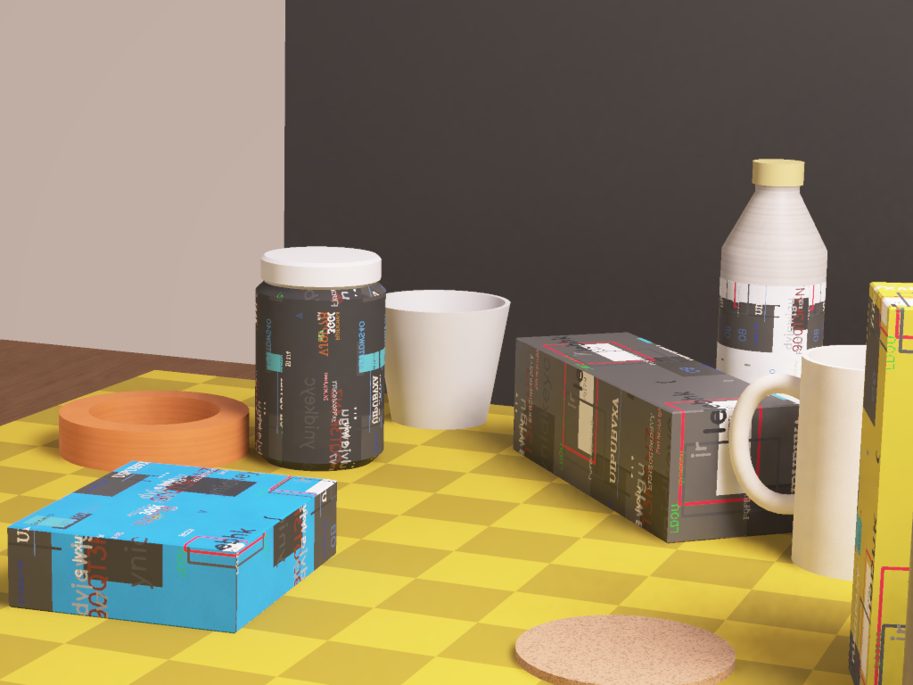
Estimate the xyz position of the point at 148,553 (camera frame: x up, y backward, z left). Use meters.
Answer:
(-0.092, -0.923, 0.134)

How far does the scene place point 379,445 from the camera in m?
1.217

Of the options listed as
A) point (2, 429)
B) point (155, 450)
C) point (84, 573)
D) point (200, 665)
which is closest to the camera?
point (200, 665)

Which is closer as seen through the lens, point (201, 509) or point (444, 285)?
point (201, 509)

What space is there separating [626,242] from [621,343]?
347mm

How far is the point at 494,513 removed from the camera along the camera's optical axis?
1121 millimetres

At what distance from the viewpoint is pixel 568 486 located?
1179mm

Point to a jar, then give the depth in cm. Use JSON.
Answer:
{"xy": [319, 359], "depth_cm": 118.3}

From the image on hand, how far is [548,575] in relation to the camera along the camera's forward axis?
101.2cm

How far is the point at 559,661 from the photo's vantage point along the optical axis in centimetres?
88.0

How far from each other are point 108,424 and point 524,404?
24.0 cm

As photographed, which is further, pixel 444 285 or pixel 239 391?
pixel 444 285

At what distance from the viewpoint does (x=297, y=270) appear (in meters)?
1.178

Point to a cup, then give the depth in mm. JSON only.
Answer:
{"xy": [442, 356], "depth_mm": 1292}

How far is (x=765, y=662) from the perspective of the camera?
2.941 ft

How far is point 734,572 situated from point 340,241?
2.287 ft

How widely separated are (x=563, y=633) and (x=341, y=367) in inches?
12.33

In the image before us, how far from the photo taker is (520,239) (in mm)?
1602

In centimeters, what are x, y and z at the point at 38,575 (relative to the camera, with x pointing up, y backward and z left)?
(-10.3, -94.1, 18.5)
